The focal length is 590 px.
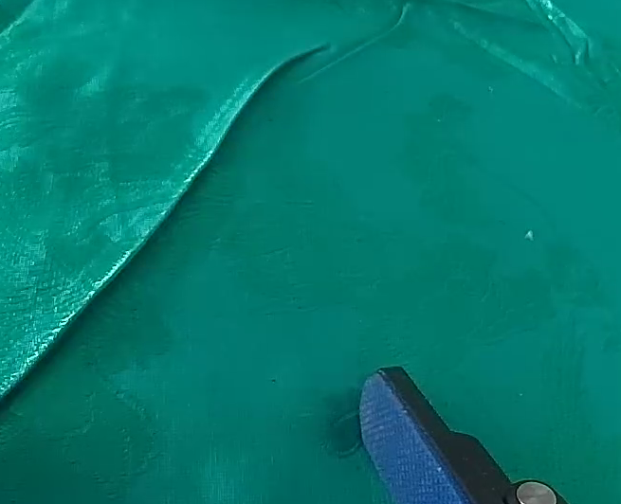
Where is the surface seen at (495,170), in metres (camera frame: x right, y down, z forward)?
(0.059, -0.024, 0.176)

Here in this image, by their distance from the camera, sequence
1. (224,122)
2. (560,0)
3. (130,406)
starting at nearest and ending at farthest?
(130,406) < (224,122) < (560,0)

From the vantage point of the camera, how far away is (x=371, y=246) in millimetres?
149

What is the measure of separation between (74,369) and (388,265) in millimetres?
79

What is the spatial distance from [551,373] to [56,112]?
0.499ft

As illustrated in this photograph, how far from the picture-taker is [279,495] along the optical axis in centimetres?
11.0

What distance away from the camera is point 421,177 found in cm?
16.7

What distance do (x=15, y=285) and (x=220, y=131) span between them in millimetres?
70

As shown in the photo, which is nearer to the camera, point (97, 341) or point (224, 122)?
point (97, 341)

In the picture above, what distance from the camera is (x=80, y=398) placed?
110 millimetres

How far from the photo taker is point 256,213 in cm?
14.6

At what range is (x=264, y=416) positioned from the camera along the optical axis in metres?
0.12

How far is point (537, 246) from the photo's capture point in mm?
163

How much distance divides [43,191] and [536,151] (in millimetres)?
154

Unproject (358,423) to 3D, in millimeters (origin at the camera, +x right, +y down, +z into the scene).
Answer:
(12, 36, 122)

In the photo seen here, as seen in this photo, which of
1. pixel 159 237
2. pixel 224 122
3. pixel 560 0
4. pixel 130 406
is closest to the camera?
pixel 130 406

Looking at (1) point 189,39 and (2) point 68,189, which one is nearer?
(2) point 68,189

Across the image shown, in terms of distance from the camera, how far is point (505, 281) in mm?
153

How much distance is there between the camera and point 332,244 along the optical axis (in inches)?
5.75

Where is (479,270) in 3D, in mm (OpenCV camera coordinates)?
(46, 5, 153)

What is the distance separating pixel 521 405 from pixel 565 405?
0.047 ft

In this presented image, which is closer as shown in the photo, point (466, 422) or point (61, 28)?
point (466, 422)

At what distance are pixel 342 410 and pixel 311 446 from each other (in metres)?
0.01
